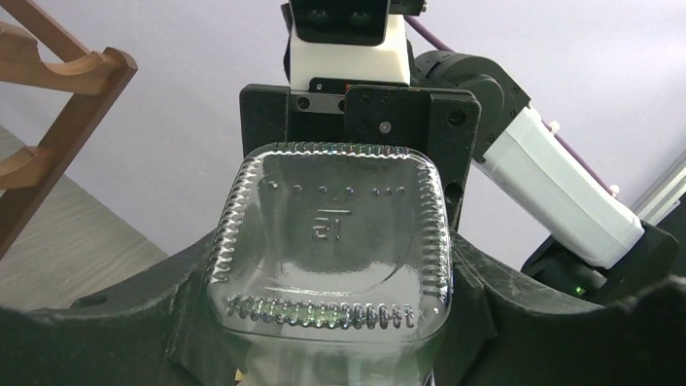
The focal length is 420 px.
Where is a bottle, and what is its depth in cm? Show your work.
Location: (330, 273)
Edge pixels: (207, 274), (451, 274)
Size in pixels = 451 - 207 = 244 px
Physical size ≈ 5.4 cm
Depth = focal length * physical size / size in pixels = 420 * 5.4 / 244 = 9.3 cm
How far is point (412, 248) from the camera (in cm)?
9.6
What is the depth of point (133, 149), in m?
0.677
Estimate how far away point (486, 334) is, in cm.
7.0
